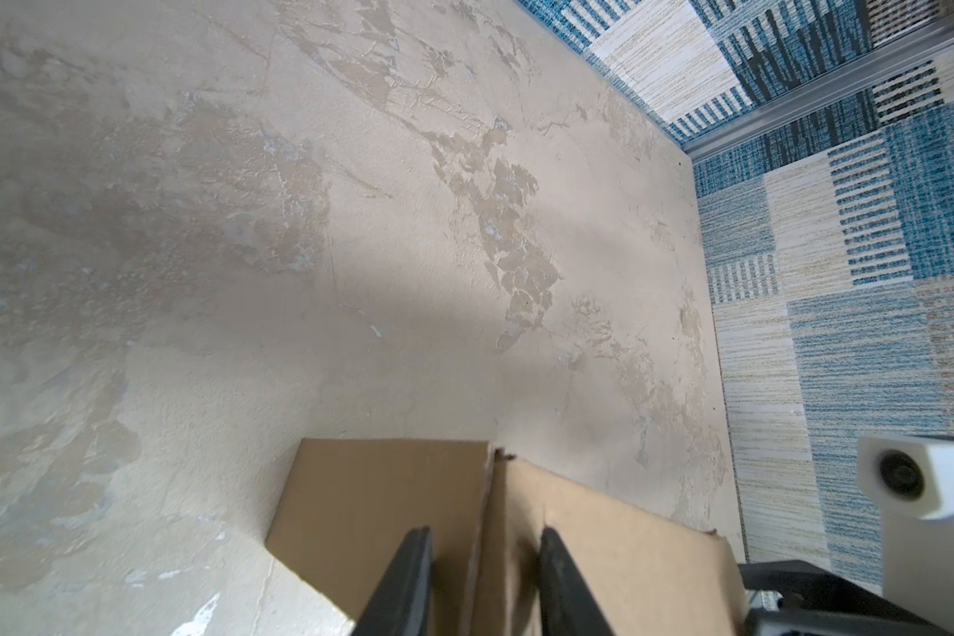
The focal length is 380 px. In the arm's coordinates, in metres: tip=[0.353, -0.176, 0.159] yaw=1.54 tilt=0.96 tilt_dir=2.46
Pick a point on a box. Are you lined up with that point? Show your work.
Box: pixel (364, 489)
Where the gripper would land if lowered vertically: (478, 553)
Gap right in the image ≈ -0.003 m
Gap up in the image ≈ 0.009 m
Image right, in the arm's axes = (cos(yaw), sin(yaw)) = (cos(1.54), sin(1.54)) = (0.031, 1.000)
Image up, in the arm's axes = (-sin(yaw), cos(yaw)) = (-1.000, 0.031)
Move = gap right × image right + gap up × image up = -0.003 × (0.031, 1.000) + 0.009 × (-1.000, 0.031) = (-0.009, -0.003) m
Target = tip + move = (0.353, -0.176) + (-0.009, -0.003) = (0.344, -0.179) m
Distance to move = √((-0.009)² + (-0.003)²) = 0.009 m
Lined up (within 0.02 m)? 0.009 < 0.02, so yes
